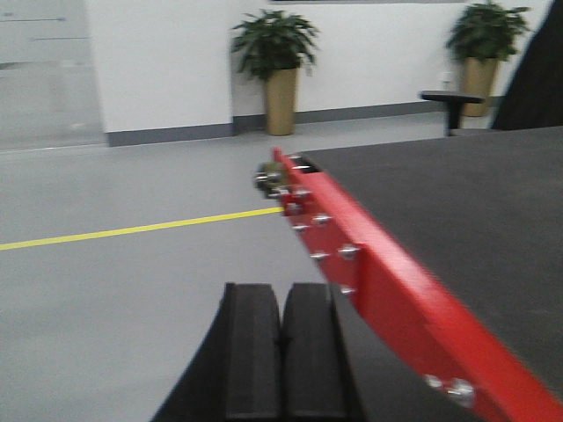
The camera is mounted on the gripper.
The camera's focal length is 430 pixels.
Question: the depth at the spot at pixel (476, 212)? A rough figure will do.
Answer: 2 feet

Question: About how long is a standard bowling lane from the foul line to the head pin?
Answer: About 18 metres (60 feet)

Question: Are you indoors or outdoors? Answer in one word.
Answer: Indoors

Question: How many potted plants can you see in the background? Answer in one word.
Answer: Two

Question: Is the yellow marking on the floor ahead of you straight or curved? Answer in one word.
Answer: Straight

